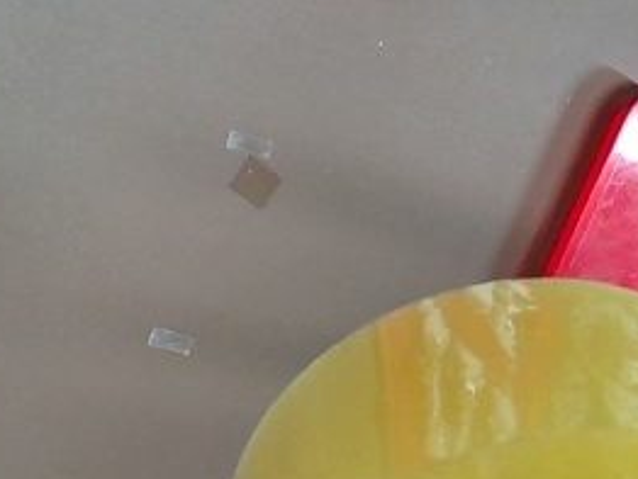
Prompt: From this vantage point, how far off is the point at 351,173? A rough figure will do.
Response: 630 mm

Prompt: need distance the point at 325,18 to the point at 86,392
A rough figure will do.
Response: 270 mm

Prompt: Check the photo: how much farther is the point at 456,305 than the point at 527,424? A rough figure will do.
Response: 37 mm

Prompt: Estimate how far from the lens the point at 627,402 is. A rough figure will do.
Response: 121 mm

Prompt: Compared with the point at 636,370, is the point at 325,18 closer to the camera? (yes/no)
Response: no

